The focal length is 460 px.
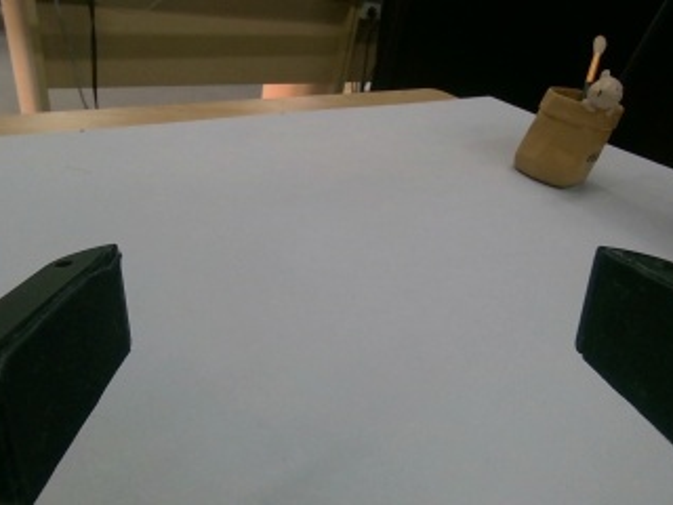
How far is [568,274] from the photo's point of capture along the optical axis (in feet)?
1.064

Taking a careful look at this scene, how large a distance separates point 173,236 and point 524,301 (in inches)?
8.47

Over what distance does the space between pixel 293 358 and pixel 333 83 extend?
1.996 metres

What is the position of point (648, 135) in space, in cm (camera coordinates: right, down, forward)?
(72.2, -27.1, 110.4)

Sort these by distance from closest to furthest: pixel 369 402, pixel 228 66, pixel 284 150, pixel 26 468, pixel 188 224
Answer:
1. pixel 26 468
2. pixel 369 402
3. pixel 188 224
4. pixel 284 150
5. pixel 228 66

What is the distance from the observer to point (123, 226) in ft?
0.858

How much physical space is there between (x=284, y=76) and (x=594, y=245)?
5.616ft

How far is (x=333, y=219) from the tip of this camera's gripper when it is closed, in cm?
20.7

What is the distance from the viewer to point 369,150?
0.442m

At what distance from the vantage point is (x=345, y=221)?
0.321 meters

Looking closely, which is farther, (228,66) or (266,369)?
(228,66)

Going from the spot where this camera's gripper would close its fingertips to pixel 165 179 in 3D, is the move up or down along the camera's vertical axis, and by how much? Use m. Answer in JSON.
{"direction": "up", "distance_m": 0.059}

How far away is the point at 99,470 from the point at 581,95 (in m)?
0.517

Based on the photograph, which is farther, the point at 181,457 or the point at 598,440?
the point at 598,440

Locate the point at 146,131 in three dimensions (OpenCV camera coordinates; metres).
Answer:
(-0.162, -0.103, 0.377)

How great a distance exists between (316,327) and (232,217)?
10.6 centimetres

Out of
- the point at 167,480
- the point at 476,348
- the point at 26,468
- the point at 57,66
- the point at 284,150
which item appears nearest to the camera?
the point at 26,468

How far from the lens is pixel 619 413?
22.5 centimetres

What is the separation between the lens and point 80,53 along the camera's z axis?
51.30 inches

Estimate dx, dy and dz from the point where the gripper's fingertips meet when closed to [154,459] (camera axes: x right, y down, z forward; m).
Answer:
(-0.065, 0.065, 0.040)

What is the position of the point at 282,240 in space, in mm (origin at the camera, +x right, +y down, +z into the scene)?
(-34, -7, 284)

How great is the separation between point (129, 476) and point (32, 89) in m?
1.627

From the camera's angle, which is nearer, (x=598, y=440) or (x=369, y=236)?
(x=598, y=440)

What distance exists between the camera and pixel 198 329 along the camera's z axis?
0.685 ft

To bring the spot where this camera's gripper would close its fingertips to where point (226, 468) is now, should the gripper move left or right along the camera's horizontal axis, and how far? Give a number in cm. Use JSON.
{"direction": "left", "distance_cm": 4.1}

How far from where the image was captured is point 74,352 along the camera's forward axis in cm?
7.0

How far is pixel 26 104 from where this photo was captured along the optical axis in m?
1.510
